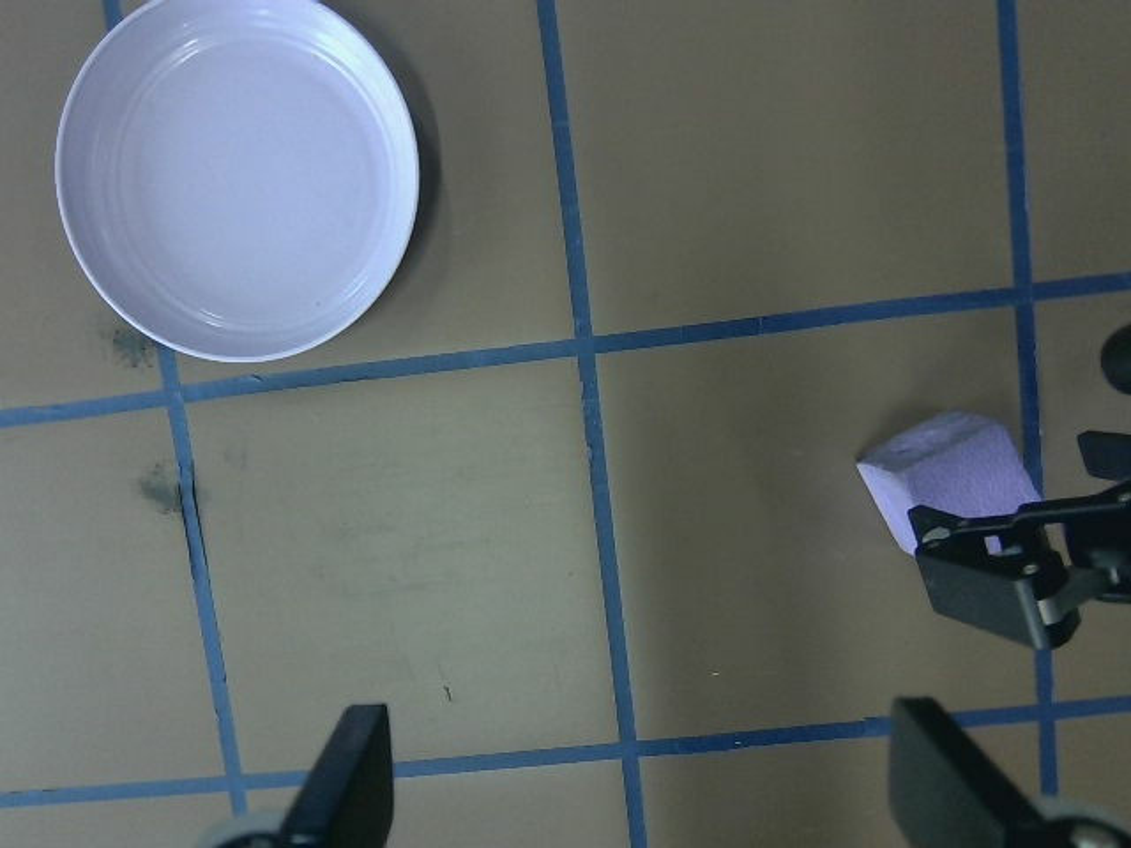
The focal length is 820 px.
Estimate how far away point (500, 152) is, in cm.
44.7
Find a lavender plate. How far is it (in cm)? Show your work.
Position in the image: (241, 166)
Endpoints: (55, 181), (419, 181)
Size in pixels = 419 - 55 = 364 px
True size ≈ 19.7 cm
Depth = focal length · true size / size in pixels = 820 · 19.7 / 364 = 44.4 cm
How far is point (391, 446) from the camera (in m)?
0.467
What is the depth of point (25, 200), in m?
0.464
